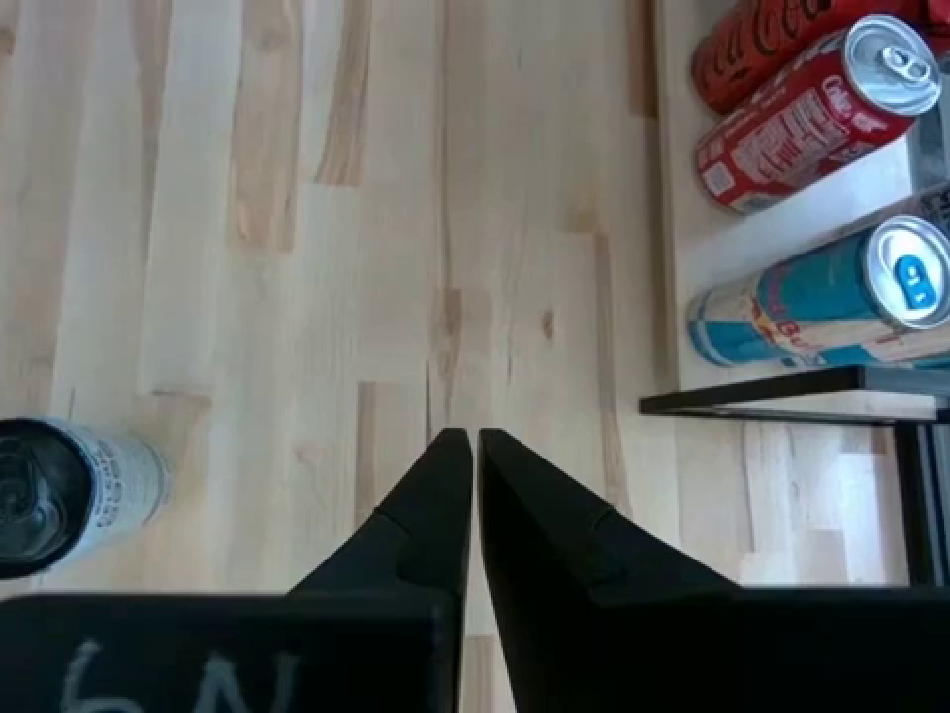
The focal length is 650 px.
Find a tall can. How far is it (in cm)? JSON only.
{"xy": [859, 290], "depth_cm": 28.6}
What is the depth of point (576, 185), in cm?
46.2
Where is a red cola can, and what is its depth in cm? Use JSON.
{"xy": [844, 100], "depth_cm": 31.8}
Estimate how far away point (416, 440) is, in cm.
40.9
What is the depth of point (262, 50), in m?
0.431
